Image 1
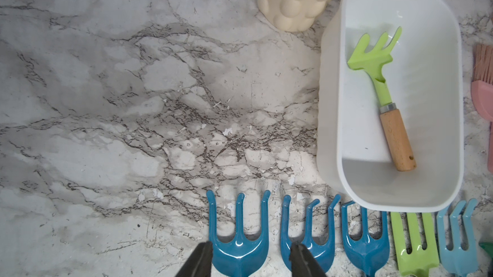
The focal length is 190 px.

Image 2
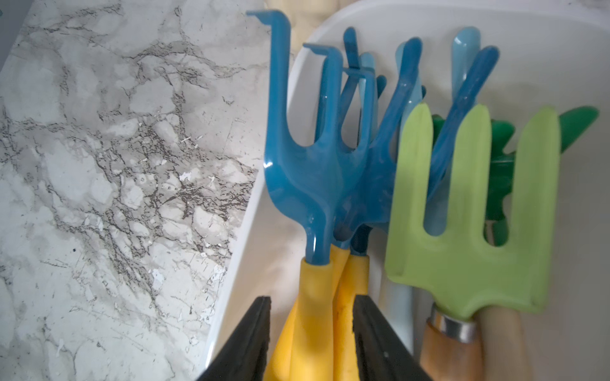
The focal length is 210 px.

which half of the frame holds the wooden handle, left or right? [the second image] right
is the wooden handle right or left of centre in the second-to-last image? right
